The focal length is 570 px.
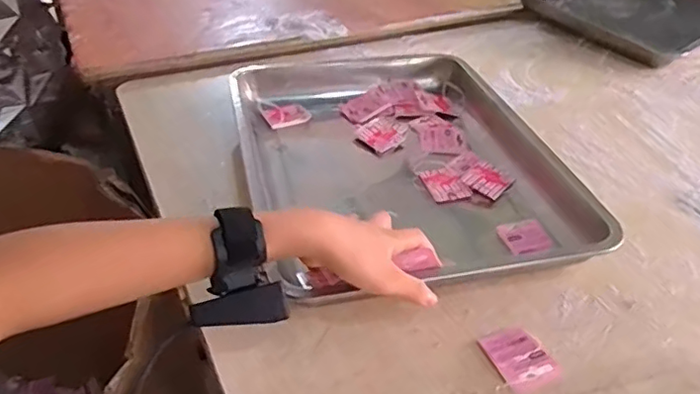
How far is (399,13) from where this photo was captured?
116.2 centimetres

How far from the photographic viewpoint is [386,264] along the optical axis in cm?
44.6

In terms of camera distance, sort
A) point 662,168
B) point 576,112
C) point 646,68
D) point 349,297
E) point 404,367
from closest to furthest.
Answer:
point 404,367
point 349,297
point 662,168
point 576,112
point 646,68

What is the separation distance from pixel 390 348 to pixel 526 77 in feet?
1.942

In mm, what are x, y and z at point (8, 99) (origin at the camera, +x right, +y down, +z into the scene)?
(-1109, -316, 1866)

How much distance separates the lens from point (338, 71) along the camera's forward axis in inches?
33.09

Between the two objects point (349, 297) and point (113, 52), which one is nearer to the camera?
point (349, 297)

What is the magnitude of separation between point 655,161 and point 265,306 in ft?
1.833

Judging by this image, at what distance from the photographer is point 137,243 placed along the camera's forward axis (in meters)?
0.371

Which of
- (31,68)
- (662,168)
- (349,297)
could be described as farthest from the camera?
(31,68)

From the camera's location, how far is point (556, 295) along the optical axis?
1.759ft

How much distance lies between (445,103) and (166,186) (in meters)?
0.398

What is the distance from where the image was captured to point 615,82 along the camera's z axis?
0.907 meters

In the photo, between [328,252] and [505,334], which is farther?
[505,334]

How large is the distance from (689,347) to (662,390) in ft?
0.204

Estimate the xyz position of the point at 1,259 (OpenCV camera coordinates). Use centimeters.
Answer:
(-20.7, 3.7, 34.1)

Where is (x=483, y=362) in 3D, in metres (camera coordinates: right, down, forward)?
(0.111, 0.137, 0.475)

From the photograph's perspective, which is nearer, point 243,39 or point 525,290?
point 525,290

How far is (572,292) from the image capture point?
0.540 meters

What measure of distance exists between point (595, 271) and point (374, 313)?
226 millimetres

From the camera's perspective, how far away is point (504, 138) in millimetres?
751

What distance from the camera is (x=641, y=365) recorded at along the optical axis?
0.479 meters

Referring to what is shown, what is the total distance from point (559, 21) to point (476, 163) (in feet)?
1.691
